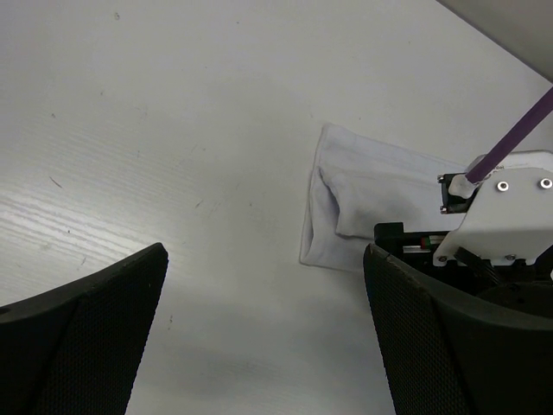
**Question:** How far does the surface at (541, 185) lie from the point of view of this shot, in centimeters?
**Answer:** 17.3 centimeters

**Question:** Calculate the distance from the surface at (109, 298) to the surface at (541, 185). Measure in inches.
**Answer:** 8.0 inches

